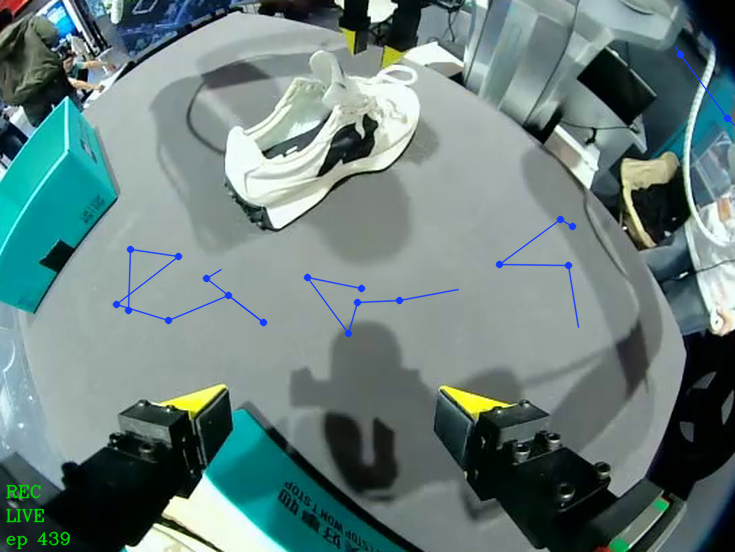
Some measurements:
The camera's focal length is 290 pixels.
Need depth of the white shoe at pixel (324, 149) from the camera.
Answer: 0.269 metres
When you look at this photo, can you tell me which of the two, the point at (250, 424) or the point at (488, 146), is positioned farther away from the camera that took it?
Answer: the point at (488, 146)
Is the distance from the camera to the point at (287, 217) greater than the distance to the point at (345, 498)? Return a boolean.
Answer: true
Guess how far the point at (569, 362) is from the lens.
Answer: 0.292 metres
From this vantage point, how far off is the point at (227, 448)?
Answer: 0.165 metres
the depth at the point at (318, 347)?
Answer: 0.281 metres
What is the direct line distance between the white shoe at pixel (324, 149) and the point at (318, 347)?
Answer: 0.203 metres
